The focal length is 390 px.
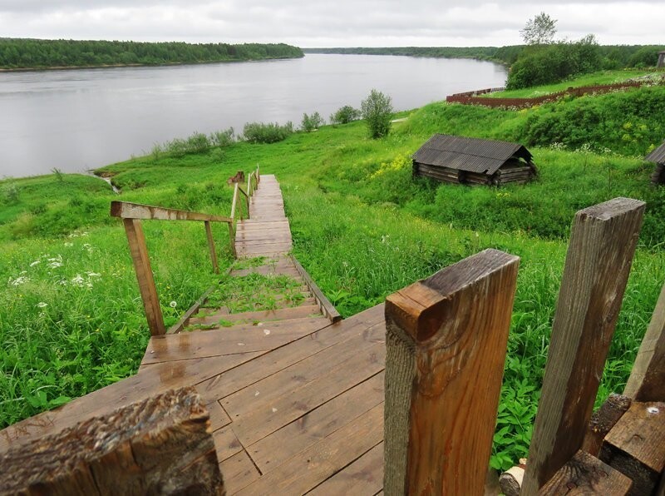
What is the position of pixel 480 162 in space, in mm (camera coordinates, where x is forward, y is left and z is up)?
(16625, -6223, 3593)

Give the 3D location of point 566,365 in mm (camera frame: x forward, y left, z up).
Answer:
(987, -586, -294)

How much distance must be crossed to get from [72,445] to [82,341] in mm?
3162

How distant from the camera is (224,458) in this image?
2.17 meters

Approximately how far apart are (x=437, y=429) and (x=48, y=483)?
0.59m

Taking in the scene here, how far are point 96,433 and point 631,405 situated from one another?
1.41 metres

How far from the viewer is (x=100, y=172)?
38.4 meters

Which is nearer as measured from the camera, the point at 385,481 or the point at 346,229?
the point at 385,481

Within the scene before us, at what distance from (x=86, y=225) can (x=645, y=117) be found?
2693 cm

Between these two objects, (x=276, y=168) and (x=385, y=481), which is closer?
(x=385, y=481)

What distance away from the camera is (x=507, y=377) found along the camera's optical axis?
2588 millimetres

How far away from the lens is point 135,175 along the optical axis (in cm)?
3450

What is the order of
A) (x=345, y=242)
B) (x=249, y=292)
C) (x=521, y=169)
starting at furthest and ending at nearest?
(x=521, y=169) → (x=345, y=242) → (x=249, y=292)

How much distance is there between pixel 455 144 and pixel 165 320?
57.2 ft

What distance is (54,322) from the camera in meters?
3.25

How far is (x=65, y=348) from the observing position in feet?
9.87

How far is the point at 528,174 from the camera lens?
16562mm

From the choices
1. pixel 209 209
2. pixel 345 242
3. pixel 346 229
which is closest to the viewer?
pixel 345 242

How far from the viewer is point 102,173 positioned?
38031mm

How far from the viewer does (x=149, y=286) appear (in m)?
3.08

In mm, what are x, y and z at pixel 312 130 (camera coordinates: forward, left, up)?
(52531, 2714, 15674)

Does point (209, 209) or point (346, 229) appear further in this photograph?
point (209, 209)

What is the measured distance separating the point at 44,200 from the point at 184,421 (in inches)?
1251
